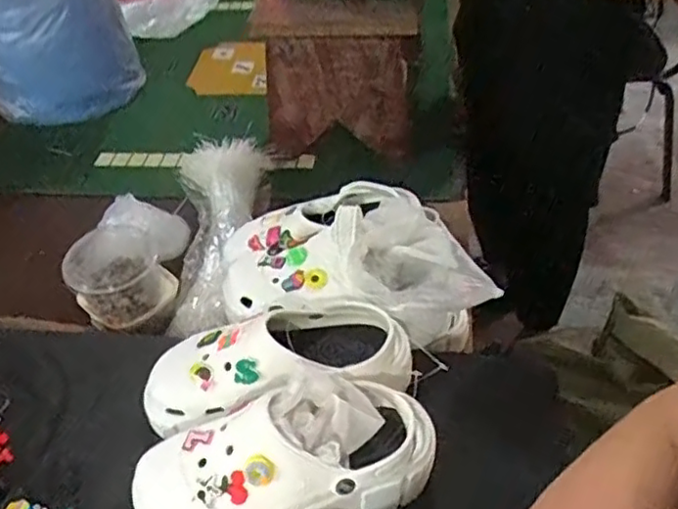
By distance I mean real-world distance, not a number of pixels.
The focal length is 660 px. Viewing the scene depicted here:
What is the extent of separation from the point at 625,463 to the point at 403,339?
29.8 cm

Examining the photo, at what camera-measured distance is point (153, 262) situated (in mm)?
893

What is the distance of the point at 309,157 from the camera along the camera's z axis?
4.050 ft

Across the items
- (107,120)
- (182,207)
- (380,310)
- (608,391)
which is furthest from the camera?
(107,120)

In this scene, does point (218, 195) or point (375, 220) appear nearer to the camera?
point (375, 220)

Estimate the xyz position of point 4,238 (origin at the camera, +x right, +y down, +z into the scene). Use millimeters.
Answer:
(-602, -29, 1187)

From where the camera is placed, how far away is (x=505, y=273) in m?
1.95

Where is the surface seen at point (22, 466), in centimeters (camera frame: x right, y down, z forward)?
(-31.5, 21.0, 65.6)

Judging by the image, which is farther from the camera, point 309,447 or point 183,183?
point 183,183

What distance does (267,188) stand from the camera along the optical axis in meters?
1.14

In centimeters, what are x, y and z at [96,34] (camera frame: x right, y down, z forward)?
(-48.5, -43.9, 131.9)

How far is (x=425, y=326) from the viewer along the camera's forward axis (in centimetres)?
72.6

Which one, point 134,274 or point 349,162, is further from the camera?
point 349,162

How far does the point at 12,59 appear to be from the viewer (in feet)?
4.20

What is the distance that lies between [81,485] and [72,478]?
15 mm

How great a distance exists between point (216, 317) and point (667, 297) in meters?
1.42

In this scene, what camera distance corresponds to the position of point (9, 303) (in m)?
1.16

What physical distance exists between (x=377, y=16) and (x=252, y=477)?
0.85 m

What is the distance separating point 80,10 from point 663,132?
199.0cm

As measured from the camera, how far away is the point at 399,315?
2.288 feet

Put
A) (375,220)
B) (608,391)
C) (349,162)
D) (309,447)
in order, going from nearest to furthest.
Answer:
(309,447), (375,220), (608,391), (349,162)

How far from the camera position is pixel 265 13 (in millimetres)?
1119

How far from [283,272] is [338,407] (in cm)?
23.1
